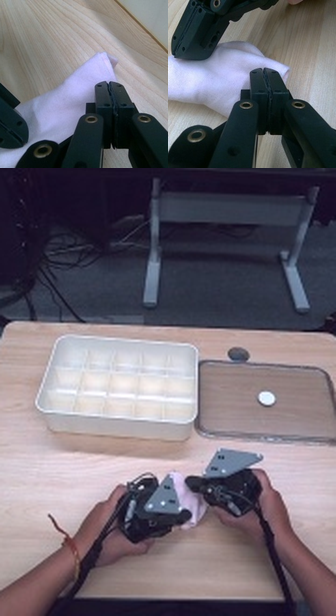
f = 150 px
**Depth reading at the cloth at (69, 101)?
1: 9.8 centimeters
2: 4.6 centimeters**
1

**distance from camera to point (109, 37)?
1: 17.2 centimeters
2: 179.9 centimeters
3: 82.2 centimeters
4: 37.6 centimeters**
1

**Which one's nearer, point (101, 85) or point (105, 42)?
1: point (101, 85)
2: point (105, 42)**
1

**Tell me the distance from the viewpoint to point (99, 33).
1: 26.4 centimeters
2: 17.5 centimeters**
2

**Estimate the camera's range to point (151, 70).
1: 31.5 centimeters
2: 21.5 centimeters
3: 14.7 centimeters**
3

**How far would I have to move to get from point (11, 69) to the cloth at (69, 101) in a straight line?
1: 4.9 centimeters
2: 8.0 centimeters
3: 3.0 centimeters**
2

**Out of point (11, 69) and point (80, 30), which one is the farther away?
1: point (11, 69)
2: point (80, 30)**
2

